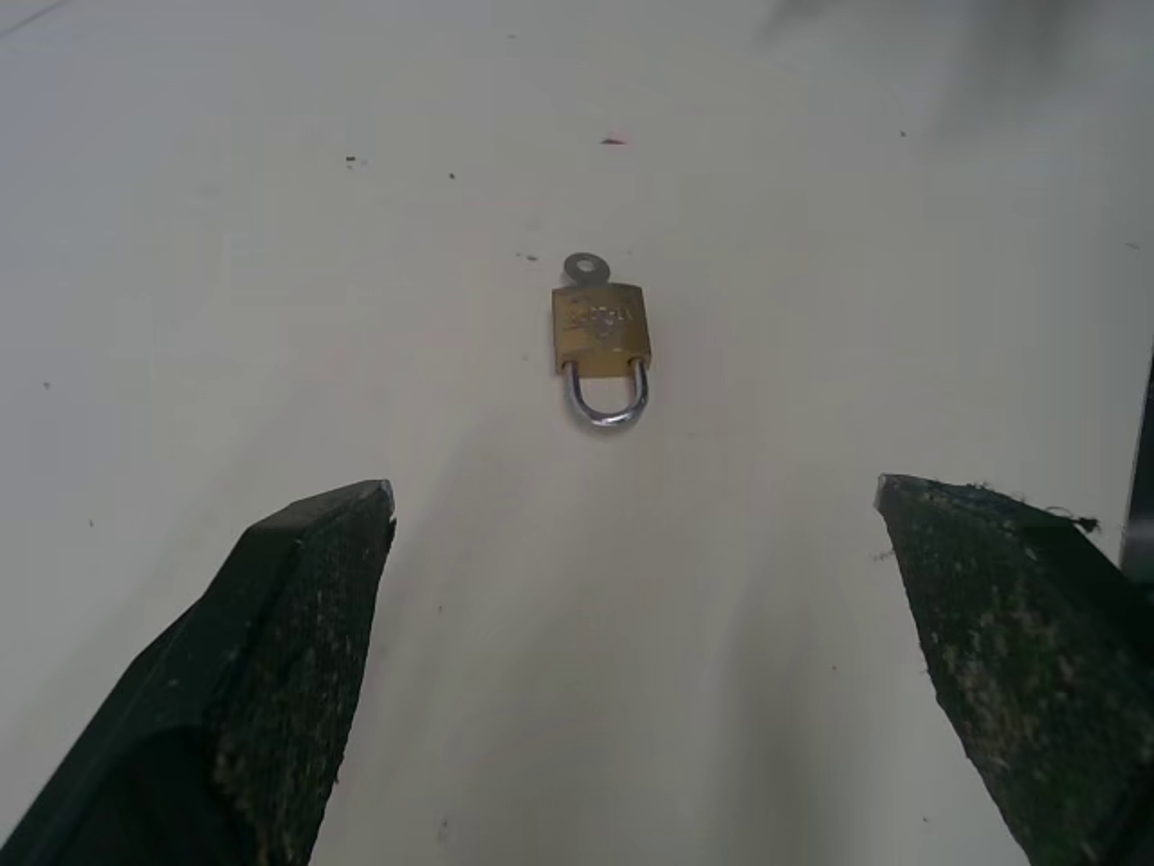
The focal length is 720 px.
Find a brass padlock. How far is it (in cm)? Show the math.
Pixel: (599, 314)
Opposite edges: (554, 342), (647, 337)
Apparent size = √((647 - 554)² + (342 - 337)²) = 93 px
Physical size ≈ 2.2 cm
Depth = focal length × physical size / apparent size = 720 × 2.2 / 93 = 17.0 cm
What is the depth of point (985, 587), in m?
0.08
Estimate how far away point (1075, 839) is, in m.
0.06
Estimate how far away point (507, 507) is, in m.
0.15
